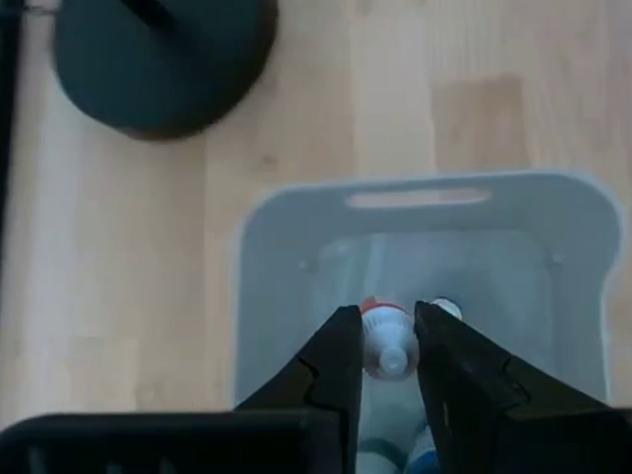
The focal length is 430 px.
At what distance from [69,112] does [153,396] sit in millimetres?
202

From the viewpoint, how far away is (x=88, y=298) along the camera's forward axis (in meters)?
0.283

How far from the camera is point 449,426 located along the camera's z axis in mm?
77

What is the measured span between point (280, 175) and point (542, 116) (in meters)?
0.146

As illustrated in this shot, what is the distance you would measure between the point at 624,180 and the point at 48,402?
35.6 centimetres

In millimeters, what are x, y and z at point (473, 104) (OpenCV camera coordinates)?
(85, -72, 228)

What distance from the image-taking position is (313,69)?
26.0cm

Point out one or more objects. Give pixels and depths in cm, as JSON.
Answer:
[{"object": "small white-capped bottle", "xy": [387, 345], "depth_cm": 9.3}]

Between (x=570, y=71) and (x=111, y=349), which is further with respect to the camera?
(x=111, y=349)

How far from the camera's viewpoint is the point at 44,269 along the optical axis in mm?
297

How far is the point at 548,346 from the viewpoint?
19.9cm

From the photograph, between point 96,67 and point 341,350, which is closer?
point 341,350

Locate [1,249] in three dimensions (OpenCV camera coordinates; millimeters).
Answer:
(-217, 9, 311)

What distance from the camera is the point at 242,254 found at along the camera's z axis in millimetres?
162

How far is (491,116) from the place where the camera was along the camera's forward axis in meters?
0.224

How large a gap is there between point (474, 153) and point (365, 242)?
7.5cm

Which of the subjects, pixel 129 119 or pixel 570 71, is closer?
pixel 570 71

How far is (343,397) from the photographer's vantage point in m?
0.063
